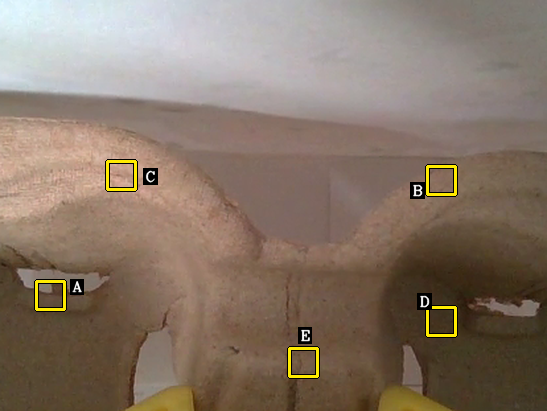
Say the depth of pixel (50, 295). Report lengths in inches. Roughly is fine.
5 inches.
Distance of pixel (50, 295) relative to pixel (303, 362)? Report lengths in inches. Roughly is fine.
3 inches.
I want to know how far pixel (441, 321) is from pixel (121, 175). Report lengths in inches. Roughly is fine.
3 inches.
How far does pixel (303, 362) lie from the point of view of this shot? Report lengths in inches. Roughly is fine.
3 inches.
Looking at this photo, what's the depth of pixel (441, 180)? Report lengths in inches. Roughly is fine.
3 inches.
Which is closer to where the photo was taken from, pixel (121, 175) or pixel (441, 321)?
Pixel (121, 175).
